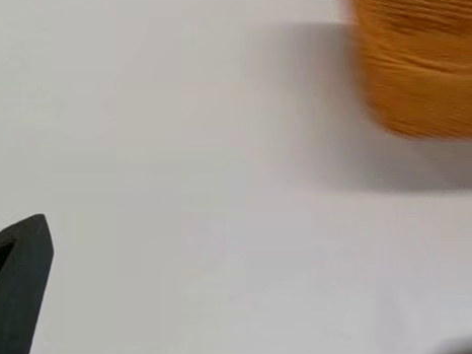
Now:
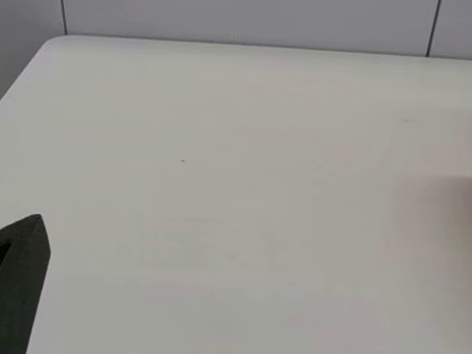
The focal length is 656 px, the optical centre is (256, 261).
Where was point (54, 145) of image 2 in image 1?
out of view
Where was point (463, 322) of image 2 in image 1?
[295, 158]
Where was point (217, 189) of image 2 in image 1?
[70, 46]
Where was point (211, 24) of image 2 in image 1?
out of view
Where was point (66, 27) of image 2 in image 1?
out of view
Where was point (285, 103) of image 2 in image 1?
out of view
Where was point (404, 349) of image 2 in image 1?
[245, 185]
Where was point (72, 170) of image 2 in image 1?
out of view
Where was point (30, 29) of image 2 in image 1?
out of view
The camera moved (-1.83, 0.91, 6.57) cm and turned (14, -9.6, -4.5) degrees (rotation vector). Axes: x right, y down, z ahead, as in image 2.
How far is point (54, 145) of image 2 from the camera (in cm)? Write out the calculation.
Match in image 1: out of view, so can't triangulate
Estimated depth: about 52.8 cm
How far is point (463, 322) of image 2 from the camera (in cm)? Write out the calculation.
Match in image 1: (295, 158)
Lens distortion: small
Without the rotation = (295, 158) rotated by (-14, 9.6, 4.5) degrees = (409, 327)
Disparity in x = 409 - 463 = -54 px
Pixels from centre = 409 - 256 = 153 px
Depth = (focal length * move right - pixels from centre * move ahead) / disparity = (656 * (-1.83) - 153 * 6.57) / (-54) = (-1200.48 - 1005.21) / (-54) = -2205.69 / (-54) = 40.8 cm
